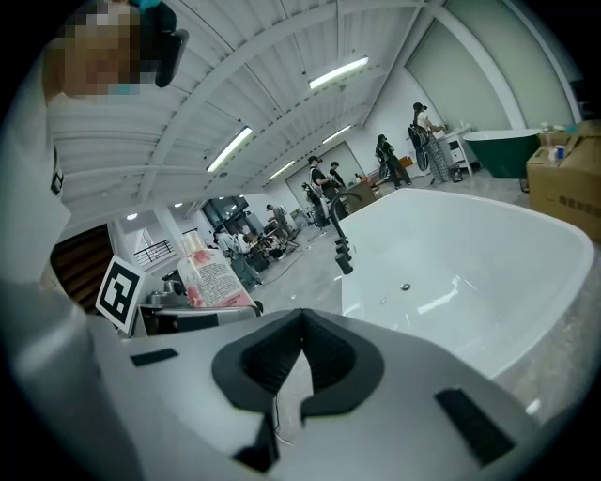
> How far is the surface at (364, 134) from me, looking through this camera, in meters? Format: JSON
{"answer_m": 4.558}
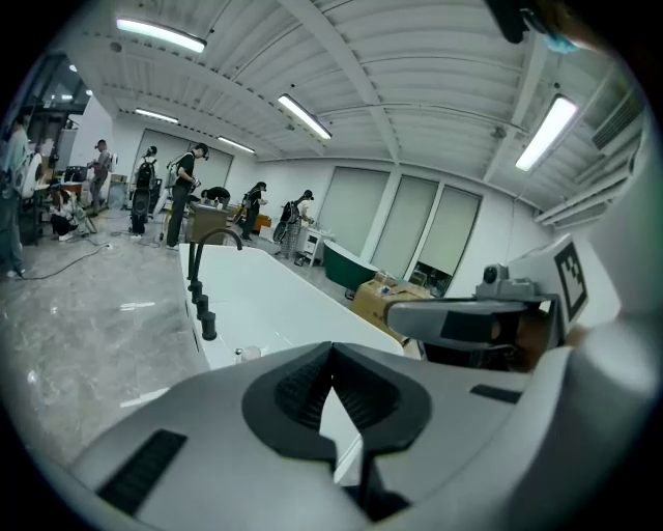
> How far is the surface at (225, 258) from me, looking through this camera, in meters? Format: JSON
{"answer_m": 1.224}
